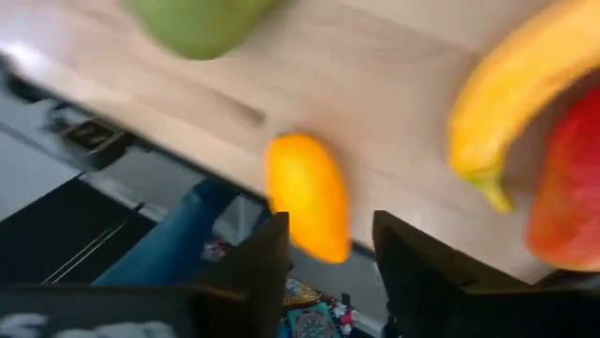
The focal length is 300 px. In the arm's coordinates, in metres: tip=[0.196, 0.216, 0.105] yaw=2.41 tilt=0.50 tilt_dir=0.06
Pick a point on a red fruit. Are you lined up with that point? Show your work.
Red fruit: at (563, 235)
Where the gripper would land: (384, 88)
Gap right in the picture ≈ 0.106 m
Gap up in the picture ≈ -0.039 m
Picture right, in the arm's axes = (cos(yaw), sin(yaw)) = (cos(2.41), sin(2.41)) = (-0.744, 0.668)
Picture up, in the arm's axes = (-sin(yaw), cos(yaw)) = (-0.668, -0.744)
Move = gap right * picture right + gap up * picture up = 0.106 * (-0.744, 0.668) + (-0.039) * (-0.668, -0.744) = (-0.053, 0.100) m
Target = tip + move = (0.196, 0.216) + (-0.053, 0.100) = (0.143, 0.316) m
Length of the move = sqrt((-0.053)^2 + 0.100^2) = 0.113 m
Lined up (within 0.02 m)? 0.113 >= 0.02, so no
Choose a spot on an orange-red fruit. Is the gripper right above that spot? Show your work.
Orange-red fruit: at (305, 181)
Where the gripper would land: (384, 88)
Gap right in the picture ≈ -0.036 m
Gap up in the picture ≈ -0.055 m
Picture right, in the arm's axes = (cos(yaw), sin(yaw)) = (cos(2.41), sin(2.41)) = (-0.744, 0.668)
Picture up, in the arm's axes = (-sin(yaw), cos(yaw)) = (-0.668, -0.744)
Move = gap right * picture right + gap up * picture up = -0.036 * (-0.744, 0.668) + (-0.055) * (-0.668, -0.744) = (0.064, 0.017) m
Target = tip + move = (0.196, 0.216) + (0.064, 0.017) = (0.260, 0.233) m
Length of the move = sqrt(0.064^2 + 0.017^2) = 0.066 m
Lined up (within 0.02 m)? 0.066 >= 0.02, so no
